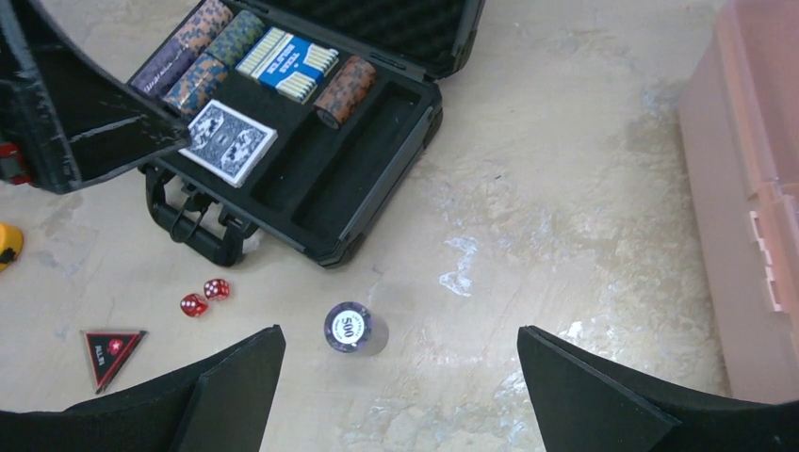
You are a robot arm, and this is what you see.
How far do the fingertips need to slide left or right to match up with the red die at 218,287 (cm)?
Should be 18.2 centimetres to the left.
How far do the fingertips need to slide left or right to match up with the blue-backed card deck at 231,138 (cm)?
Should be 17.0 centimetres to the left.
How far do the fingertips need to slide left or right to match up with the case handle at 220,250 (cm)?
Should be 18.1 centimetres to the left.
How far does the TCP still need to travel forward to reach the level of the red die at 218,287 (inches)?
Estimated 7.1 inches.
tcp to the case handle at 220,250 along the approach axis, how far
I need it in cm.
It's 20.8 centimetres.
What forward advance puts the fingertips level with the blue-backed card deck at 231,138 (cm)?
That'd be 28.2 centimetres.
